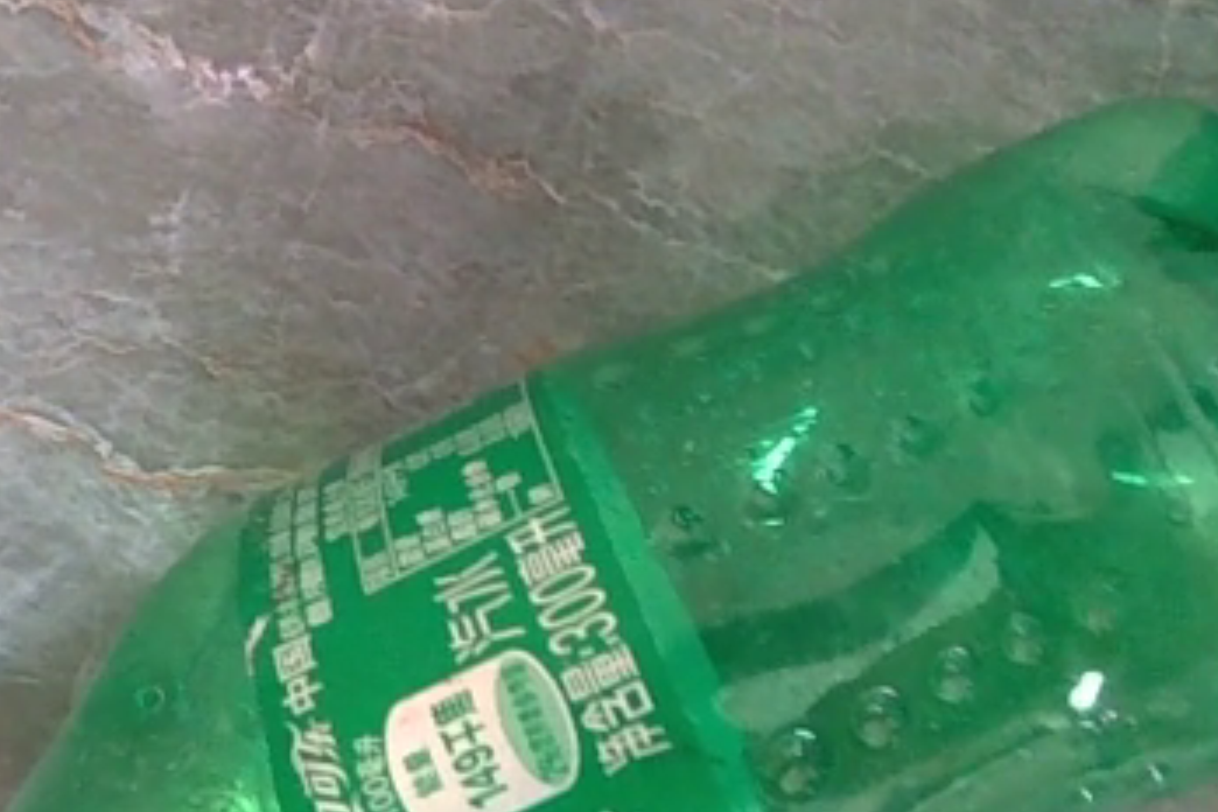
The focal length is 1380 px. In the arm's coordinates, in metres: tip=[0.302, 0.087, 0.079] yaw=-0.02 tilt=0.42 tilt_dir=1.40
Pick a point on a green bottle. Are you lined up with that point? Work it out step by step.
Green bottle: pixel (796, 617)
Spot straight below the gripper: (578, 698)
Offset right in the image ≈ 0.017 m
Offset up in the image ≈ 0.004 m
Image right, in the arm's axes = (cos(yaw), sin(yaw)) = (cos(-0.02), sin(-0.02)) = (1.000, -0.020)
Image up, in the arm's axes = (-sin(yaw), cos(yaw)) = (0.020, 1.000)
Move = offset right × image right + offset up × image up = 0.017 × (1.000, -0.020) + 0.004 × (0.020, 1.000) = (0.017, 0.004) m
Goal = tip + move = (0.302, 0.087) + (0.017, 0.004) = (0.319, 0.091) m
Length of the move = √(0.017² + 0.004²) = 0.017 m
Lined up (within 0.02 m)? 0.017 < 0.02, so yes
